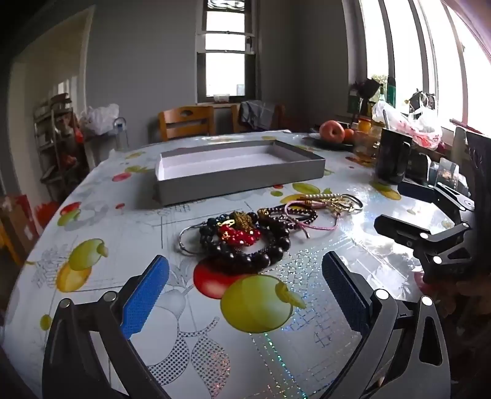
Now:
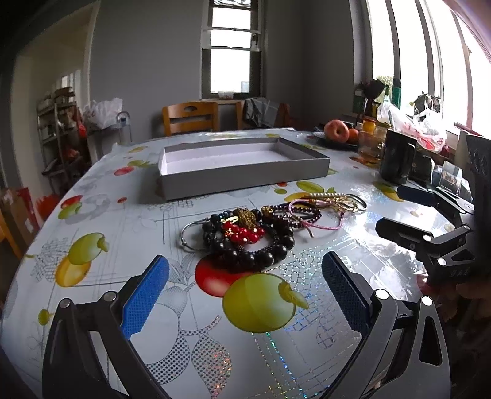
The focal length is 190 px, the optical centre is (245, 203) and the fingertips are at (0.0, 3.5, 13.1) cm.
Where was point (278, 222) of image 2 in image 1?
[274, 224]
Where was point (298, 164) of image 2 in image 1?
[294, 165]
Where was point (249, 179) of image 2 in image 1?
[245, 182]
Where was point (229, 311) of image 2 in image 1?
[226, 313]
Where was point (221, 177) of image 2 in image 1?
[217, 181]
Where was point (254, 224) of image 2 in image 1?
[250, 227]
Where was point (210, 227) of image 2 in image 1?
[207, 230]
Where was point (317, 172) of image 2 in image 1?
[313, 173]
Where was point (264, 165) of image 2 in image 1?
[260, 168]
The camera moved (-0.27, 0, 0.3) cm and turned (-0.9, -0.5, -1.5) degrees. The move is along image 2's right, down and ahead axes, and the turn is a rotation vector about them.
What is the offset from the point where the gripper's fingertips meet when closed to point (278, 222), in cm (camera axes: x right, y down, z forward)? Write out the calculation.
Match in image 1: (274, 224)
Lens distortion: small
Corrected for the turn = (274, 224) rotated by (0.9, 0.5, 1.5) degrees = (275, 222)
Parallax in x = 275 - 278 = -3 px, too small to triangulate
Depth by eye: about 19.1 cm
Right of the camera = (x - centre x) * depth / focal length = (278 - 245) * 19.1 / 190 = 3.3 cm
Down from the camera = (y - centre y) * depth / focal length = (222 - 203) * 19.1 / 190 = 1.9 cm
From the fingertips = (right, down, depth) - fingertips = (3.3, 1.9, 19.1) - (0.0, 3.5, 13.1) = (3.3, -1.6, 6.0) cm
Between the fingers? no
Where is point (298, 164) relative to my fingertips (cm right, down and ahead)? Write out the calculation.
Match in image 1: (294, 165)
Lens distortion: small
Corrected for the turn = (294, 165) rotated by (0.9, 0.5, 1.5) degrees = (297, 163)
Parallax in x = 297 - 298 = -1 px, too small to triangulate
Depth by eye: about 29.9 cm
Right of the camera: about 8.7 cm
Down from the camera: about -6.5 cm
From the fingertips = (right, down, depth) - fingertips = (8.7, -6.5, 29.9) - (0.0, 3.5, 13.1) = (8.7, -10.0, 16.8) cm
Between the fingers? no
